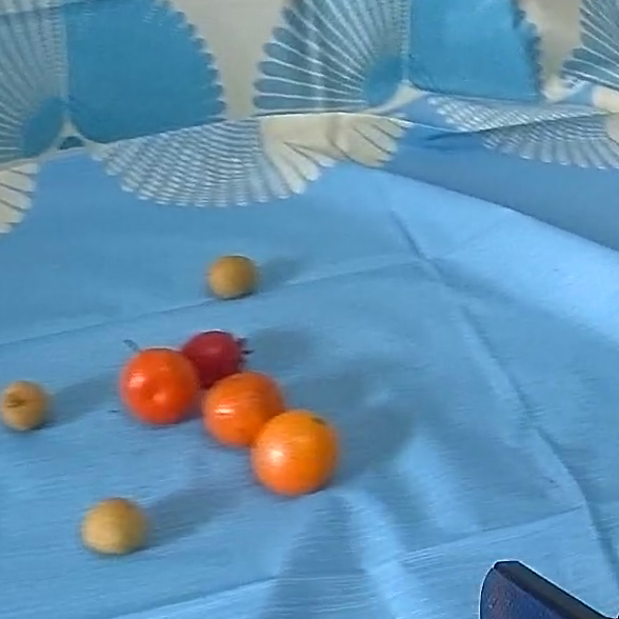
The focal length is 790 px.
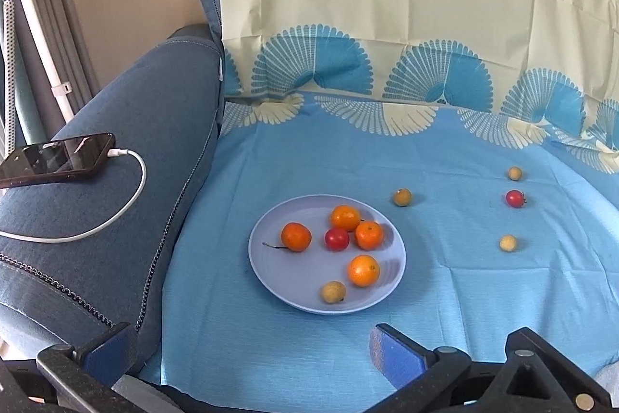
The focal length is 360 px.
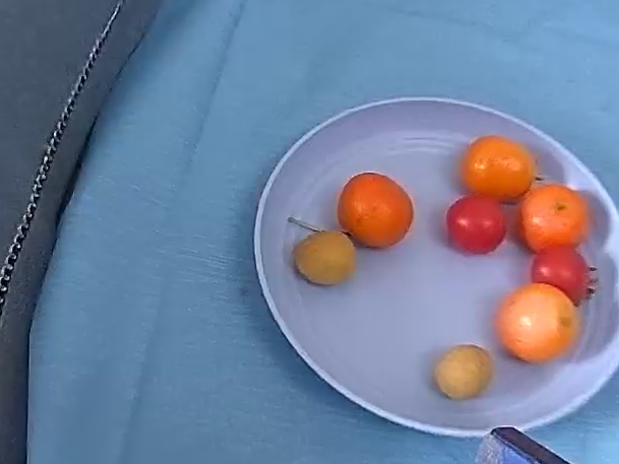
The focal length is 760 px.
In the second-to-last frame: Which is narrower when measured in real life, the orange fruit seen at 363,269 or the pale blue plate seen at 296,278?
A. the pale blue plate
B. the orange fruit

B.

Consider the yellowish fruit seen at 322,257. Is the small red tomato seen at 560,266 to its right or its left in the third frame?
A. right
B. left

A.

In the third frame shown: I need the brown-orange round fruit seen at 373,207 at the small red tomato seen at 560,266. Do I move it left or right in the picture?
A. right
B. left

A.

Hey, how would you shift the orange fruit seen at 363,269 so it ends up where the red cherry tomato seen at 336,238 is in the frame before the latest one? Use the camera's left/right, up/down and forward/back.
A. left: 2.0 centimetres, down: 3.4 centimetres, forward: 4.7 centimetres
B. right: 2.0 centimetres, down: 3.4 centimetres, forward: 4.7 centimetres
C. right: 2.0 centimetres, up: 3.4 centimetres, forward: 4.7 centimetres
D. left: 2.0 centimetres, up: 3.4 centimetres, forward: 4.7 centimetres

D.

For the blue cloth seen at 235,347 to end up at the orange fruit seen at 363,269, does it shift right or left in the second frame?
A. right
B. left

A.

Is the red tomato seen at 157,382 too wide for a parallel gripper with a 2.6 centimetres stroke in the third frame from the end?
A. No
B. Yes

B.

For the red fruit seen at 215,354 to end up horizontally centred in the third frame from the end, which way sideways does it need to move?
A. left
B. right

B.

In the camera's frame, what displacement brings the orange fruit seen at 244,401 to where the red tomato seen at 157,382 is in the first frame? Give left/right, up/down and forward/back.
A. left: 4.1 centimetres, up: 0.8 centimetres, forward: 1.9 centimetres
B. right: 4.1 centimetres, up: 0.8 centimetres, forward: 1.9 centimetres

A.

